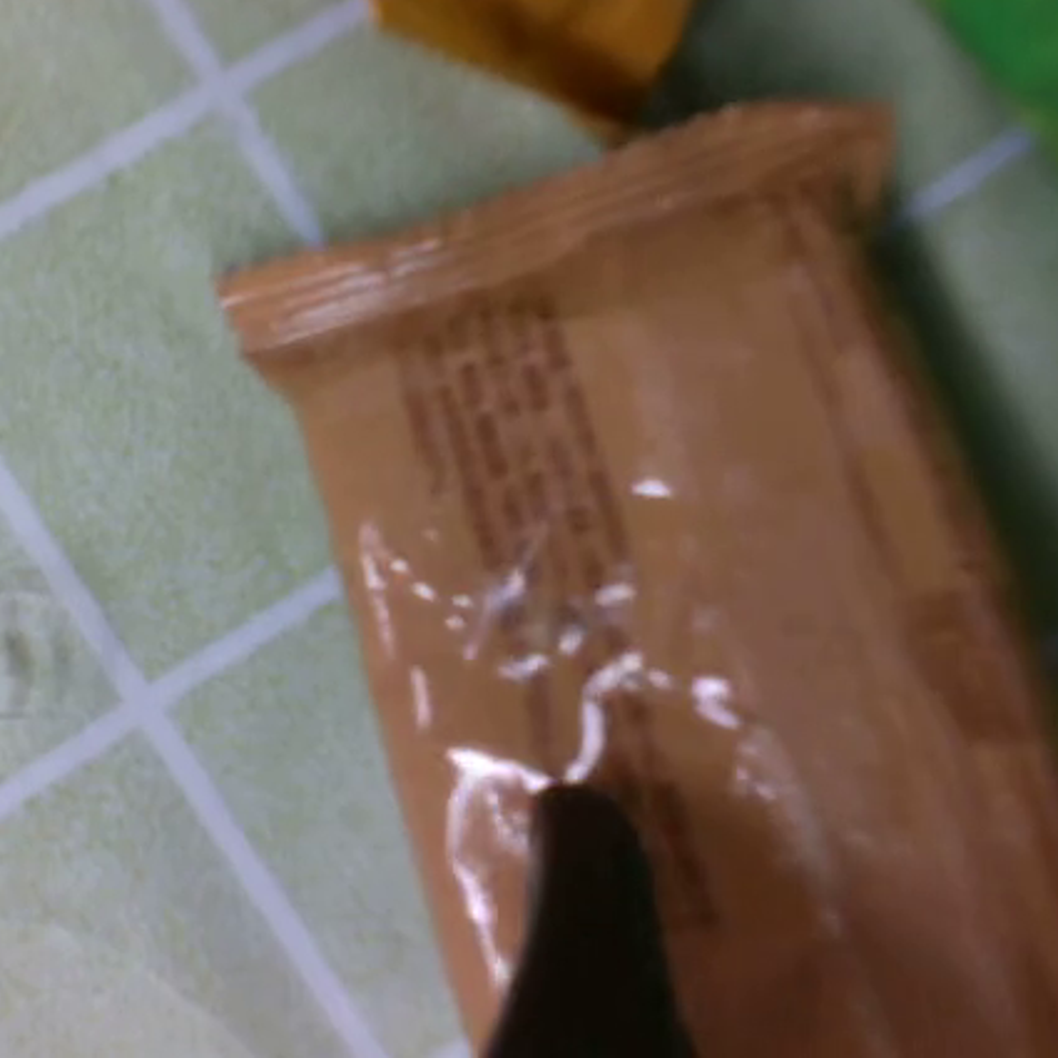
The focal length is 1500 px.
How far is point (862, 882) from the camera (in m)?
0.118
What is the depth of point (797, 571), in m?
0.124
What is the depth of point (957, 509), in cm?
12.4
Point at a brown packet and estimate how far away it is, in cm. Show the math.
Pixel: (663, 546)
Opposite edges: (387, 741), (994, 562)
Size in pixels = √((994 - 387)² + (741 - 562)²) = 633 px
Actual size ≈ 5.2 cm
Depth = focal length × actual size / size in pixels = 1500 × 5.2 / 633 = 12.3 cm
